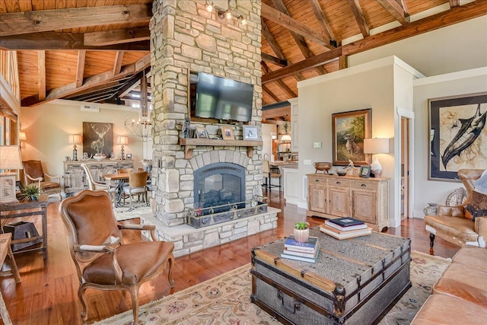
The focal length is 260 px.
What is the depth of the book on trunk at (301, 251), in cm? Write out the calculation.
Edges: (283, 251), (318, 249)
Real size ≈ 28.3 cm
Size in the image = √((318 - 283)² + (251 - 249)²) = 35 px
Distance = focal length · real size / size in the image = 260 · 28.3 / 35 = 210.2 cm
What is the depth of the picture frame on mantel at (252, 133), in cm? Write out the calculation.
Edges: (242, 133), (259, 133)
Real size ≈ 29.9 cm
Size in the image = 259 - 242 = 17 px
Distance = focal length · real size / size in the image = 260 · 29.9 / 17 = 457.3 cm
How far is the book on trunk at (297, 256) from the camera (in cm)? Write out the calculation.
Edges: (280, 255), (317, 258)
Real size ≈ 29.2 cm
Size in the image = √((317 - 280)² + (258 - 255)²) = 37 px
Distance = focal length · real size / size in the image = 260 · 29.2 / 37 = 205.2 cm
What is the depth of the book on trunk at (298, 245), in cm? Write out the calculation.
Edges: (284, 242), (317, 245)
Real size ≈ 27.6 cm
Size in the image = √((317 - 284)² + (245 - 242)²) = 33 px
Distance = focal length · real size / size in the image = 260 · 27.6 / 33 = 217.5 cm
